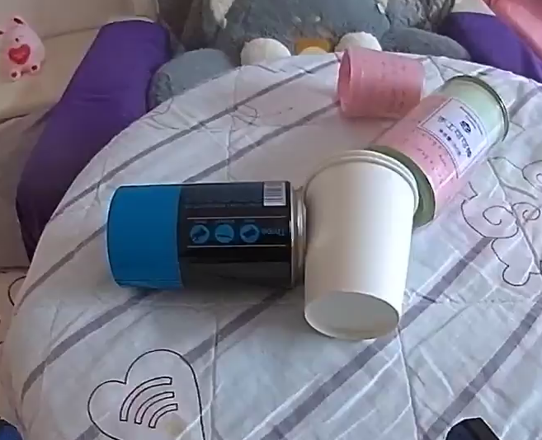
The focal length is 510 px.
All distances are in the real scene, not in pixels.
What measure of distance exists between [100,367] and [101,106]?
2.004 ft

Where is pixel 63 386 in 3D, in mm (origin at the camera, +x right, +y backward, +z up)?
(-122, -270, -96)

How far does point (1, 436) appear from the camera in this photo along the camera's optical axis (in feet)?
0.292

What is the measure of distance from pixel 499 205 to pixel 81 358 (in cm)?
31.8

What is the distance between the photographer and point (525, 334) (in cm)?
28.3

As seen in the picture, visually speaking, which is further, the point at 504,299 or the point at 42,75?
the point at 42,75

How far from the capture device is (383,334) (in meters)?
0.279

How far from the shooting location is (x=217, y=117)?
466mm

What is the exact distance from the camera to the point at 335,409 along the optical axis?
0.841 ft

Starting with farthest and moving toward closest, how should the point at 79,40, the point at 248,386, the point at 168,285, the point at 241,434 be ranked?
1. the point at 79,40
2. the point at 168,285
3. the point at 248,386
4. the point at 241,434

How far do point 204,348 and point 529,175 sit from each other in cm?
29.8

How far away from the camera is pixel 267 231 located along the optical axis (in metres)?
0.283

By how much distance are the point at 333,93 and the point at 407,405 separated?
32.2 centimetres

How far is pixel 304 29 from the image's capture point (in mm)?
947

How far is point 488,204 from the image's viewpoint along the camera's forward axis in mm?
367

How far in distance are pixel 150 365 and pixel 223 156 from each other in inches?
7.92

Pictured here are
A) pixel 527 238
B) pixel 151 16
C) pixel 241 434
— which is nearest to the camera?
pixel 241 434

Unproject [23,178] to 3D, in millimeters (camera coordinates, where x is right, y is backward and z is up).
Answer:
(-358, -680, 68)

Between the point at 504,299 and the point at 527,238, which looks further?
the point at 527,238

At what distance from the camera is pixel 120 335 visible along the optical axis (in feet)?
0.969

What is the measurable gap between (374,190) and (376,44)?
756 millimetres

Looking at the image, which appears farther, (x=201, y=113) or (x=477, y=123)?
(x=201, y=113)

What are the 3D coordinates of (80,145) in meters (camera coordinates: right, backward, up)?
(-0.283, -0.721, 0.117)
